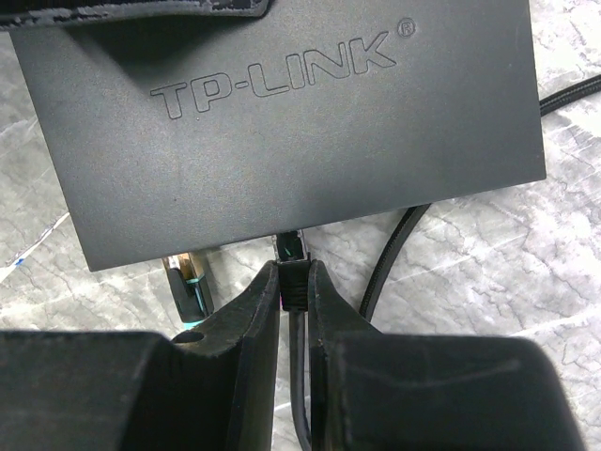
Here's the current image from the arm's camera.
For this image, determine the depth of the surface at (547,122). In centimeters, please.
The distance between the lens and the surface at (547,122) is 14.5 cm.
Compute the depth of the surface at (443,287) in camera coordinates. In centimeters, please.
The surface at (443,287) has a depth from the camera of 15.7 cm.
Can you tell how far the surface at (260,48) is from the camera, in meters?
The estimated depth of the surface at (260,48) from the camera is 0.113 m.
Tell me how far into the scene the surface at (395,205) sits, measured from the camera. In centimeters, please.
The depth of the surface at (395,205) is 12.2 cm.
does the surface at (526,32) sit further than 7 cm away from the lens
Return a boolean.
True
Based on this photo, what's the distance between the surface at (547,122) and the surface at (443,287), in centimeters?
The actual distance between the surface at (547,122) and the surface at (443,287) is close to 7.7 cm.
